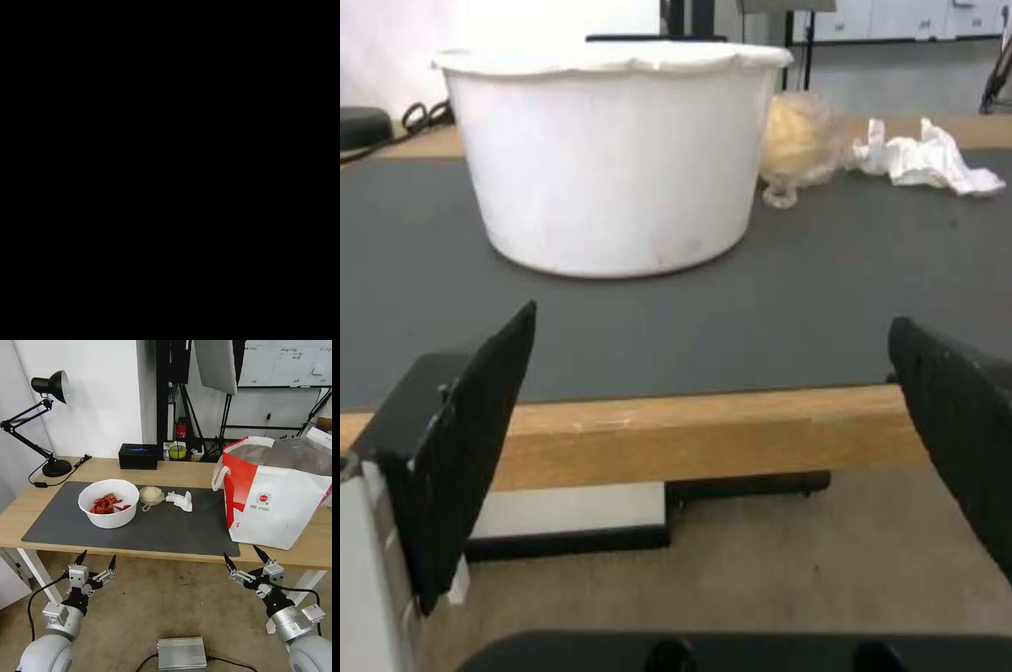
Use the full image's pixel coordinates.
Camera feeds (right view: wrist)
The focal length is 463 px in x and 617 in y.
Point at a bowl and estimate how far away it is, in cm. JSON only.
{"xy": [620, 159], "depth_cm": 23.1}
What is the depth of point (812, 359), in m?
0.212
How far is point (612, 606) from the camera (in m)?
1.044
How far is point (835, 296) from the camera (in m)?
0.259
